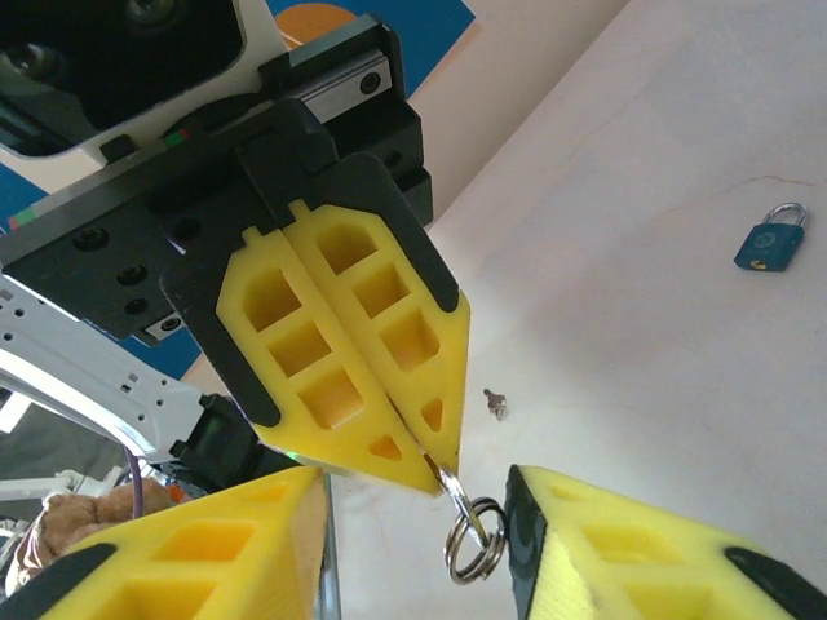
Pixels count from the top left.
Along the camera's viewing axis, the padlock @ (772, 243) is 10 inches out.
The padlock @ (772, 243) has a width of 1 inch.
